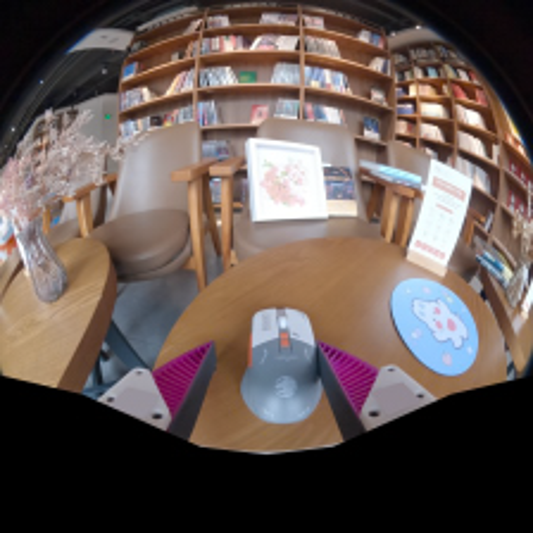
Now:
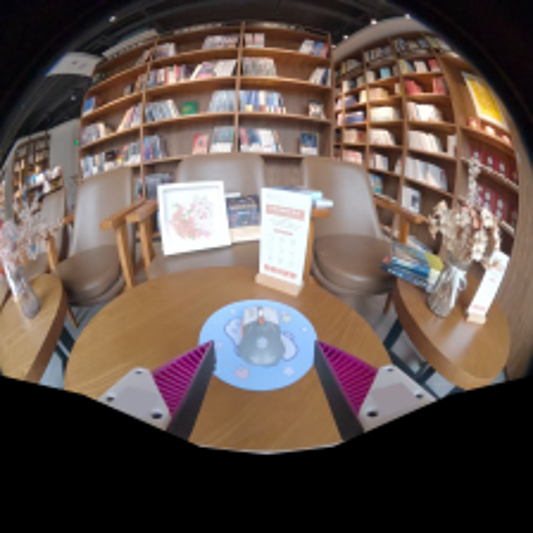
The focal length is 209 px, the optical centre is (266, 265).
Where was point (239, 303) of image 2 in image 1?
[407, 282]
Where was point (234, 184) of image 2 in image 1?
[324, 153]
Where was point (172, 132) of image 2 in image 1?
[227, 100]
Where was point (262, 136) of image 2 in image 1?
[329, 114]
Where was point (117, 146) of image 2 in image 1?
[164, 111]
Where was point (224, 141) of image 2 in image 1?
[288, 114]
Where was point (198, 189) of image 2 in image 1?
[294, 151]
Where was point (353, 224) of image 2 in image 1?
hidden
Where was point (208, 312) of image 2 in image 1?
[383, 291]
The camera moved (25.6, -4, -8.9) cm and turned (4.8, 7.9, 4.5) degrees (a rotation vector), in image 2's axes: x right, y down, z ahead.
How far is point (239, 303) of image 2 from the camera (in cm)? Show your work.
In image 1: (407, 282)
Lens distortion: too large to triangulate
Depth by eye ≈ 41.6 cm
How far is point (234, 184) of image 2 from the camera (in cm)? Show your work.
In image 1: (324, 153)
Lens distortion: too large to triangulate
Depth by eye ≈ 93.7 cm
